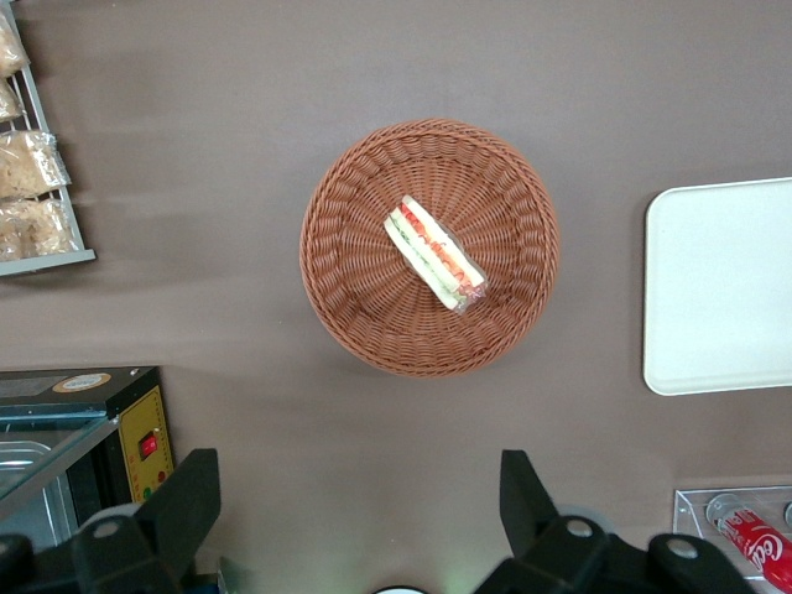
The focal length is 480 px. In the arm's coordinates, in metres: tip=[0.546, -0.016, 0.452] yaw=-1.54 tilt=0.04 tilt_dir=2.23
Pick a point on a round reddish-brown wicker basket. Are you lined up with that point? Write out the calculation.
Round reddish-brown wicker basket: pixel (347, 297)
Where the gripper would land: (399, 278)
Offset right in the image ≈ -0.065 m
Offset up in the image ≈ -0.023 m
Image right, in the arm's axes = (cos(yaw), sin(yaw)) = (cos(-1.54), sin(-1.54)) = (0.031, -1.000)
Image up, in the arm's axes = (-sin(yaw), cos(yaw)) = (1.000, 0.031)
Move = offset right × image right + offset up × image up = -0.065 × (0.031, -1.000) + (-0.023) × (1.000, 0.031) = (-0.025, 0.064) m
Target = tip + move = (0.546, -0.016) + (-0.025, 0.064) = (0.521, 0.048) m
Length of the move = √((-0.025)² + 0.064²) = 0.069 m
Lined up (within 0.02 m)? 0.069 ≥ 0.02, so no
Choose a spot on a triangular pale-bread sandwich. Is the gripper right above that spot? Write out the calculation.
Triangular pale-bread sandwich: pixel (434, 253)
Where the gripper would land: (399, 278)
Offset right in the image ≈ 0.040 m
Offset up in the image ≈ 0.038 m
Image right, in the arm's axes = (cos(yaw), sin(yaw)) = (cos(-1.54), sin(-1.54)) = (0.031, -1.000)
Image up, in the arm's axes = (-sin(yaw), cos(yaw)) = (1.000, 0.031)
Move = offset right × image right + offset up × image up = 0.040 × (0.031, -1.000) + 0.038 × (1.000, 0.031) = (0.039, -0.039) m
Target = tip + move = (0.546, -0.016) + (0.039, -0.039) = (0.585, -0.055) m
Length of the move = √(0.039² + (-0.039)²) = 0.055 m
Lined up (within 0.02 m)? 0.055 ≥ 0.02, so no
